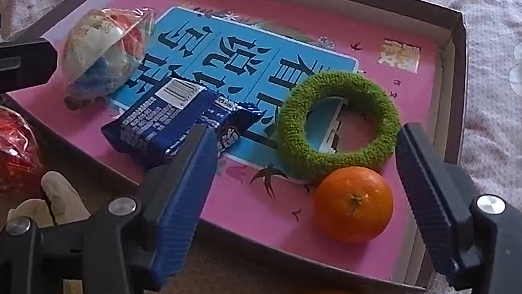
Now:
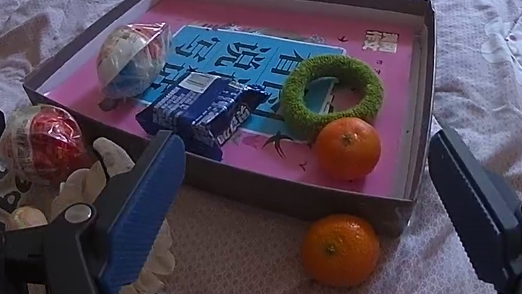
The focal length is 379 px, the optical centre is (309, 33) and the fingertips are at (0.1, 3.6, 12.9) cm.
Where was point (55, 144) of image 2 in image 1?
[4, 158]
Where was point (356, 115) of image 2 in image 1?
[367, 163]
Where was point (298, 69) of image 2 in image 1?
[301, 86]
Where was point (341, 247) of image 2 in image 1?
out of view
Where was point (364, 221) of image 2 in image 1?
out of view
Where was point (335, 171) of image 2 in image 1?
[335, 233]
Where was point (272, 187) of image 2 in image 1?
[256, 247]
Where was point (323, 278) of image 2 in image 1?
out of view
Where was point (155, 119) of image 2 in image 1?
[124, 137]
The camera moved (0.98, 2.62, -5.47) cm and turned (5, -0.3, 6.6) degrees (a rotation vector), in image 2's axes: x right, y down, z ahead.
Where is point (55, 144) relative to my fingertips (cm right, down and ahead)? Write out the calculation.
In image 1: (4, 158)
Lens distortion: too large to triangulate
Estimated depth ~ 19.1 cm
Right of the camera ~ -16.0 cm
Down from the camera ~ 6.9 cm
From the fingertips = (right, down, depth) - fingertips = (-16.0, 6.9, 19.1) - (0.1, 3.6, 12.9) = (-16.1, 3.3, 6.2) cm
Would the fingertips close on that exact spot? no
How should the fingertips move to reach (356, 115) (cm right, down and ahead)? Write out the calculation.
In image 1: (367, 163)
Lens distortion: small
With the camera's turn undone = (367, 163) rotated by (-5, 0.3, -6.6) degrees = (388, 193)
Shift in y = 193 - 115 = 78 px
Pixels from centre = 193 - 33 = 160 px
Depth = (focal length * move down - pixels from centre * move ahead) / shift = (379 * 2.62 - 160 * (-5.47)) / 78 = (992.98 - (-875.2)) / 78 = 1868.18 / 78 = 24.0 cm
Right of the camera = (x - centre x) * depth / focal length = (356 - 309) * 24.0 / 379 = 3.0 cm
Down from the camera = (y - centre y) * depth / focal length = (115 - 33) * 24.0 / 379 = 5.2 cm
From the fingertips = (right, down, depth) - fingertips = (3.0, 5.2, 24.0) - (0.1, 3.6, 12.9) = (2.9, 1.6, 11.1) cm
Would the fingertips close on that exact spot? no
